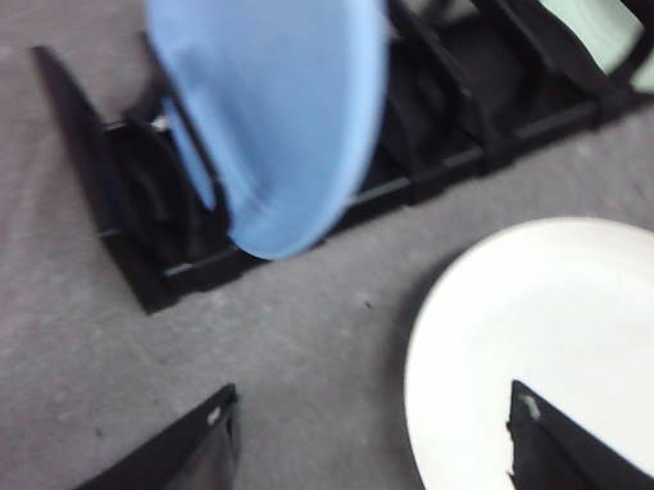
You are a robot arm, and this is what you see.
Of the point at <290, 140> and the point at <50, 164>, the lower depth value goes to the point at <290, 140>.
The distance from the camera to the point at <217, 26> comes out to 0.332 metres.
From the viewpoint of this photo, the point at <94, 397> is 0.296 metres away.
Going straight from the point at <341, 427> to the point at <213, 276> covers 0.105 metres.
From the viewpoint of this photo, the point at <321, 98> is 0.258 metres away.
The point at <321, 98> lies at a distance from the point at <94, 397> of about 0.182 metres.
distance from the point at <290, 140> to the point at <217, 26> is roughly 0.087 metres
